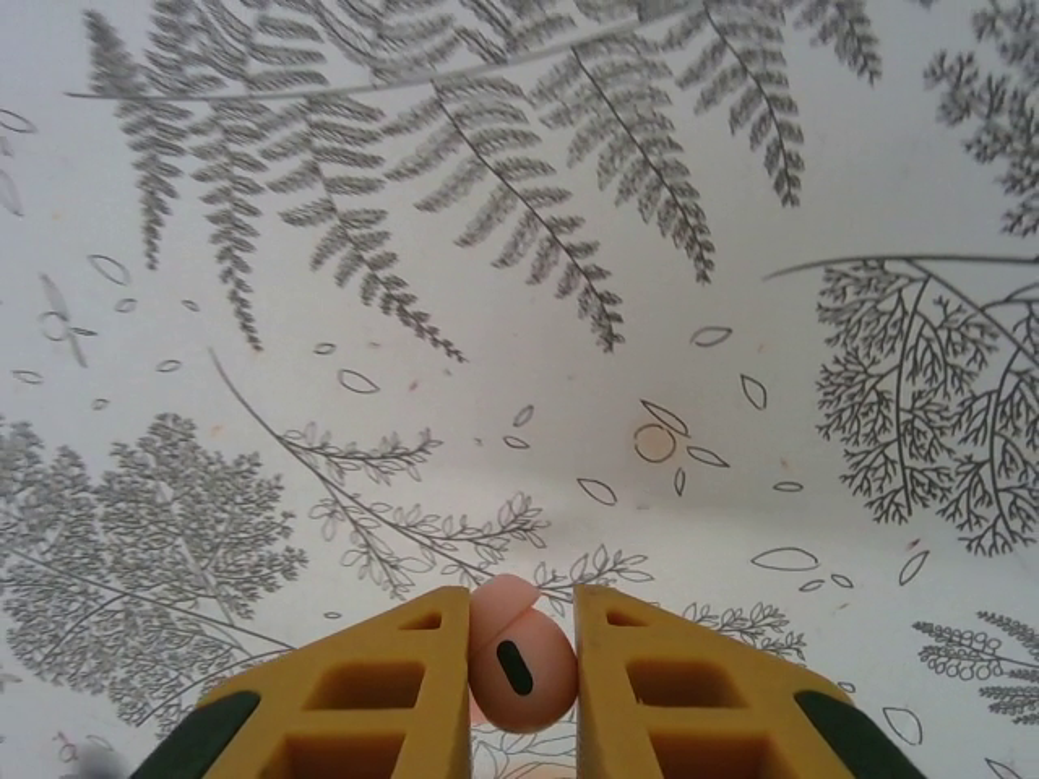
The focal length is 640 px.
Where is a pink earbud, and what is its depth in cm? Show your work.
Location: (521, 656)
Edge pixels: (523, 580), (523, 732)
Apparent size = 732 − 580 = 152 px
Physical size ≈ 2.0 cm
Distance from the camera = focal length × physical size / apparent size = 640 × 2.0 / 152 = 8.4 cm
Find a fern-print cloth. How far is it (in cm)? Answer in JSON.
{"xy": [398, 299], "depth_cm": 12.2}
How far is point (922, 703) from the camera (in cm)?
11.6
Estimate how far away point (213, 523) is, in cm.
14.2
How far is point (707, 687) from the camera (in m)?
0.072
